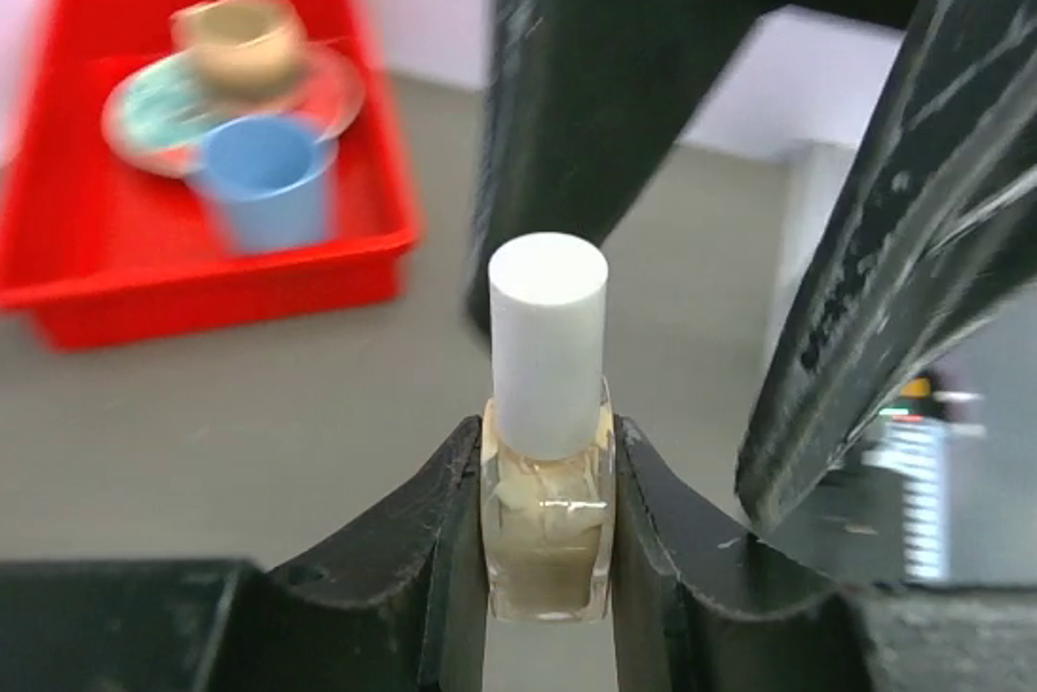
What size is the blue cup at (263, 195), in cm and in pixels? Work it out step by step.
Actual span ≈ 9.9 cm
Edges: (263, 115), (263, 251)
Span in pixels = 251 − 115 = 136 px
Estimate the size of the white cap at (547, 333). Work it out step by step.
Actual span ≈ 3.3 cm
Edges: (547, 232), (547, 459)
Span in pixels = 459 − 232 = 227 px
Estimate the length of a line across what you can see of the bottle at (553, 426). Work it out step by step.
Actual span ≈ 2.0 cm
Edges: (483, 426), (612, 426)
Span in pixels = 612 − 483 = 129 px
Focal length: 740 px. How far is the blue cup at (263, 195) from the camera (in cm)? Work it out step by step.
Distance = focal length × actual span ÷ span in pixels = 740 × 9.9 ÷ 136 = 53.9 cm
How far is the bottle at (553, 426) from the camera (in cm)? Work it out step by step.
Distance = focal length × actual span ÷ span in pixels = 740 × 2.0 ÷ 129 = 11.5 cm
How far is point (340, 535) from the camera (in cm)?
8.9
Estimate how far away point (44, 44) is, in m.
0.66
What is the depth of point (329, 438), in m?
0.52
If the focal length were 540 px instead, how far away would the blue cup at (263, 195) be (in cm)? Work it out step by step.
Distance = focal length × actual span ÷ span in pixels = 540 × 9.9 ÷ 136 = 39.3 cm
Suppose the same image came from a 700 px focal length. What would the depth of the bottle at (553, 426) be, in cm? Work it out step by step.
Distance = focal length × actual span ÷ span in pixels = 700 × 2.0 ÷ 129 = 10.9 cm
